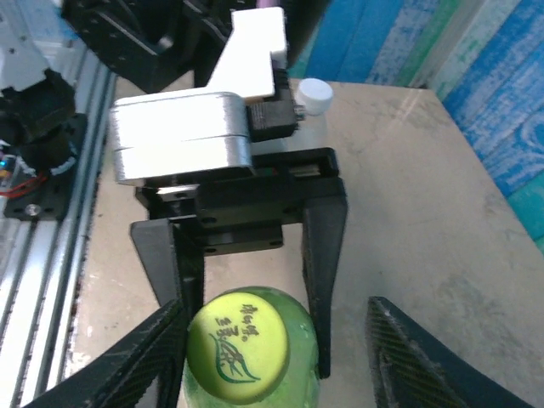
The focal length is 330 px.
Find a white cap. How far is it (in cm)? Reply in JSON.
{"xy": [314, 95], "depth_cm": 35.9}
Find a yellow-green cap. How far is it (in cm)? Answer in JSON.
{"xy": [240, 344], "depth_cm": 9.2}
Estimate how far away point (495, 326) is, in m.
0.46
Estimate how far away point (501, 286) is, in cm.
50.5
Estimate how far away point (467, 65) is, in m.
0.73
